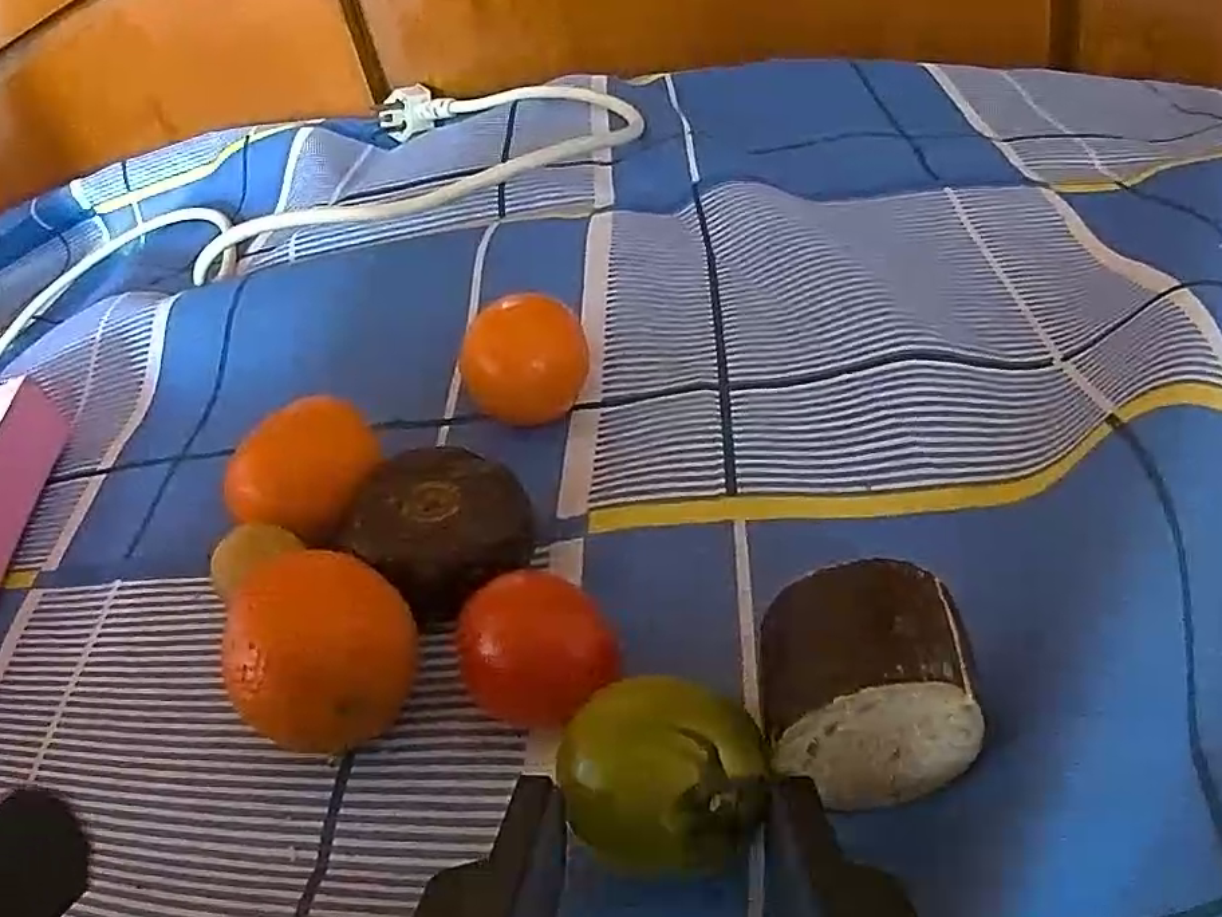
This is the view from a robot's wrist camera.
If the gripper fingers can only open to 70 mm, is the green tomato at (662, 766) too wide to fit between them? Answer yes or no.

no

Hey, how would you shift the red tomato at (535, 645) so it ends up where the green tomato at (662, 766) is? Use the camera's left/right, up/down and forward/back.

right: 22 mm, down: 16 mm, back: 25 mm

